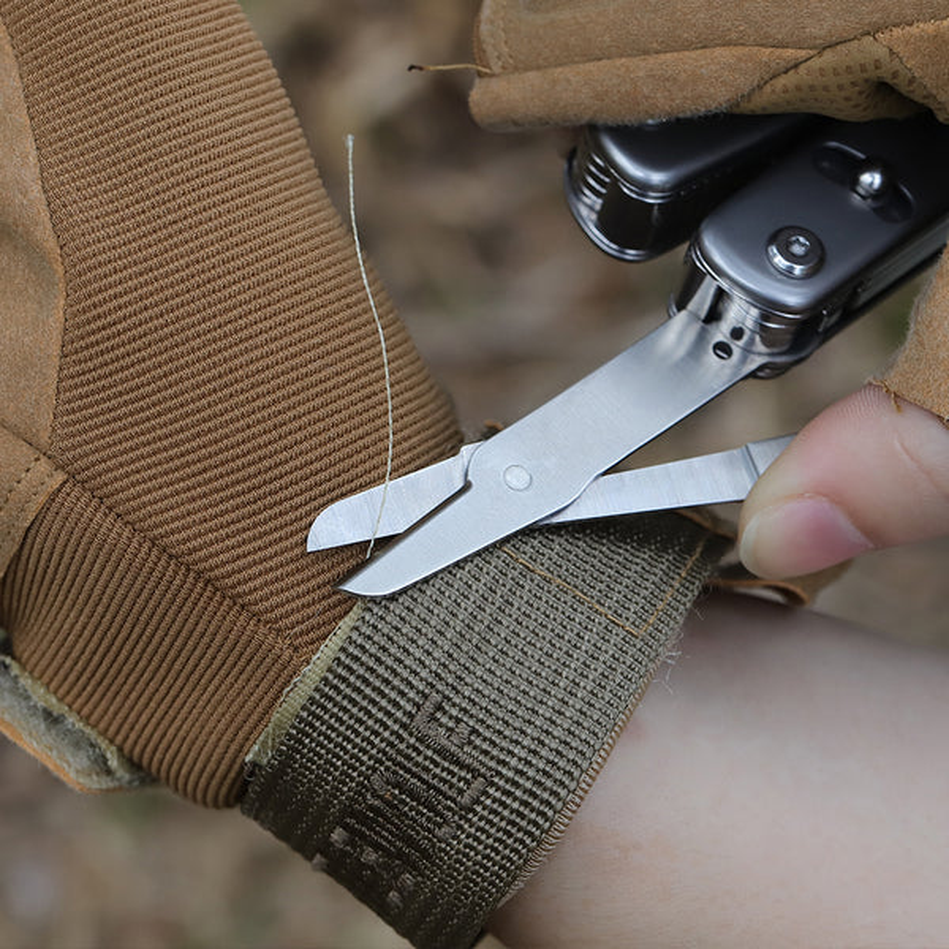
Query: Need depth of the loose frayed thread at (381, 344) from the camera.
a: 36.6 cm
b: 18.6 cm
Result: b
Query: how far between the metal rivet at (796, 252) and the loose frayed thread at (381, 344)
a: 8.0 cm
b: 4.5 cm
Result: b
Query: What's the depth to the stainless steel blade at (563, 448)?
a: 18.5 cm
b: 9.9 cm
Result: a
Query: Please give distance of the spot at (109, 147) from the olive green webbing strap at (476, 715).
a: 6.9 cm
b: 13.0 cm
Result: a
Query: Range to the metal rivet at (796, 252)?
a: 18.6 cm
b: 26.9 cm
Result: a
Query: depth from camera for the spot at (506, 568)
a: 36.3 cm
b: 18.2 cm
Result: b
